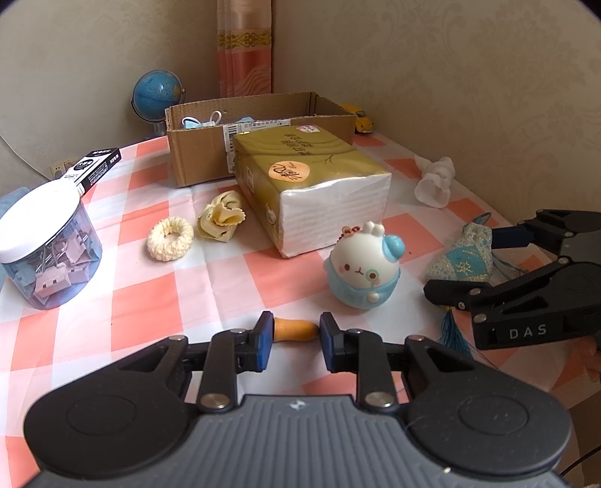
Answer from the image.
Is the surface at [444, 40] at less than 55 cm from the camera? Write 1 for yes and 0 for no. 1
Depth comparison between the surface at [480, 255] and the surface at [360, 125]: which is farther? the surface at [360, 125]
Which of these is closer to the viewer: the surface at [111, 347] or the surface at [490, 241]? the surface at [111, 347]
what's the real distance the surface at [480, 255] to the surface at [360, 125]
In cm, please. approx. 33.4 cm
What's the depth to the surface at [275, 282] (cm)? approx. 19.7 cm
